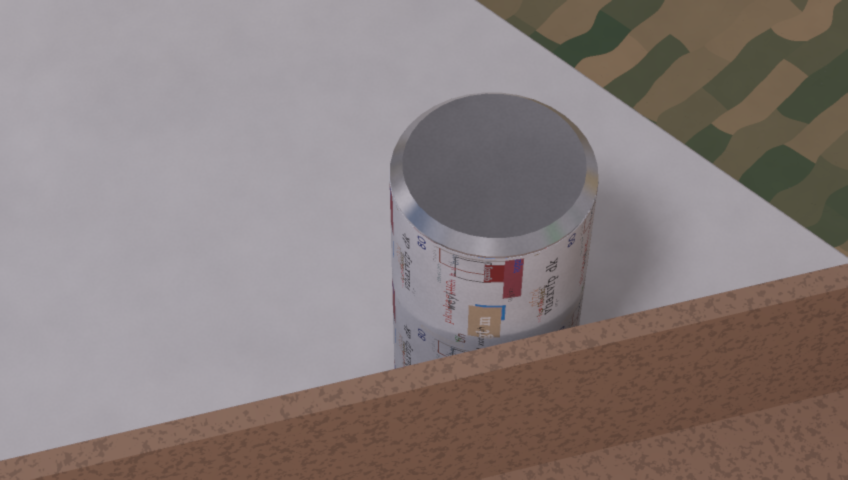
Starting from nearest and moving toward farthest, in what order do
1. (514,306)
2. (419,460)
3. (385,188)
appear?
1. (514,306)
2. (419,460)
3. (385,188)

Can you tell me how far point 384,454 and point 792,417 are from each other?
155 millimetres

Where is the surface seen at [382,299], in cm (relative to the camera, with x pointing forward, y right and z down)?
(65.5, -1.6, 2.3)

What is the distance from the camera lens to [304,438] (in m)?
0.550

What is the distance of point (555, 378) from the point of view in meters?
0.563

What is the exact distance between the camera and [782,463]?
2.001 ft

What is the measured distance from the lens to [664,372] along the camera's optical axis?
0.580m

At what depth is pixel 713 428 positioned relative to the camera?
61.8 centimetres

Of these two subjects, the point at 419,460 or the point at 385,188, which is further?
the point at 385,188

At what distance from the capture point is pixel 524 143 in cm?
54.3

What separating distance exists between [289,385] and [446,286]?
11.4cm

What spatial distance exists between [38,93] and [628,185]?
9.76 inches

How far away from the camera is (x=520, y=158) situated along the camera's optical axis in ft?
1.768

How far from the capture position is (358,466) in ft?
1.885

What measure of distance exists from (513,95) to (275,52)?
0.200 m

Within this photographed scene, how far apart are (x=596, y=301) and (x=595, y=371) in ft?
0.296

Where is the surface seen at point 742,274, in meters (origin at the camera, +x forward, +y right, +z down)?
(0.662, 0.123, 0.013)

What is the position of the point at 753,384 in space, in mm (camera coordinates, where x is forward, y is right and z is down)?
(605, 116, 51)

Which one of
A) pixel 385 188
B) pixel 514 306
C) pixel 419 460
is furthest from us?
pixel 385 188

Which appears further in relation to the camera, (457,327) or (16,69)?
(16,69)

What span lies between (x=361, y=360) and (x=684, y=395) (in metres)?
0.122

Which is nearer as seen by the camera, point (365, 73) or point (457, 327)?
point (457, 327)

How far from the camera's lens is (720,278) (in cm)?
66.0
